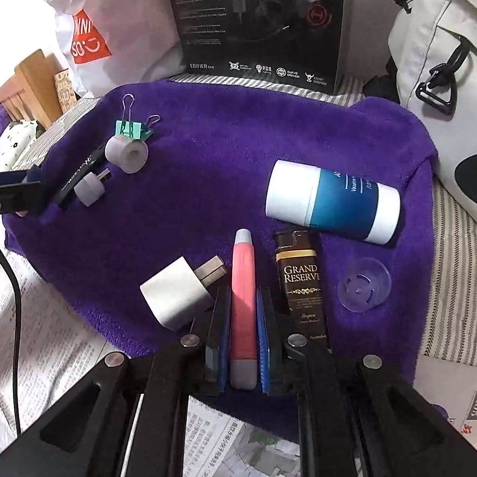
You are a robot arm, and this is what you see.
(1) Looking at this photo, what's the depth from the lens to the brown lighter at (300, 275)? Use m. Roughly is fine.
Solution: 0.13 m
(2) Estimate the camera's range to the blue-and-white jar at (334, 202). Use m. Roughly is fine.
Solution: 0.12 m
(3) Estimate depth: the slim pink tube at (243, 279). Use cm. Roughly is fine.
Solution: 12 cm
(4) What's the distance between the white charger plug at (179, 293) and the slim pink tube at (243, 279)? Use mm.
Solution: 32 mm
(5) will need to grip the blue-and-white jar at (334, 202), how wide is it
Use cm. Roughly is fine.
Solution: 3 cm
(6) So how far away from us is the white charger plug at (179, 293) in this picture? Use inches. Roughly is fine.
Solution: 4 in
